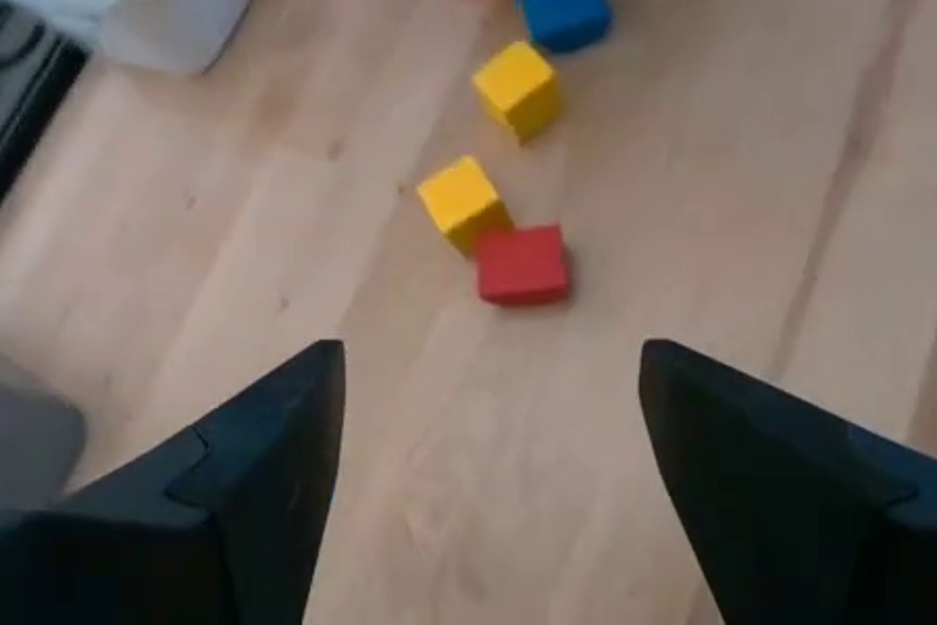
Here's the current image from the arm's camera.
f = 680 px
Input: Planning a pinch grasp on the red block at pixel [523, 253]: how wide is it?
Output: around 3.9 centimeters
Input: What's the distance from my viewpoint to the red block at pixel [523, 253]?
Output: around 29.4 centimeters
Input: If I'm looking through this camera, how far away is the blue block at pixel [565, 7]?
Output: around 33.3 centimeters
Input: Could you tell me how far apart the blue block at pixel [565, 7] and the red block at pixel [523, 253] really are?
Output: around 13.0 centimeters
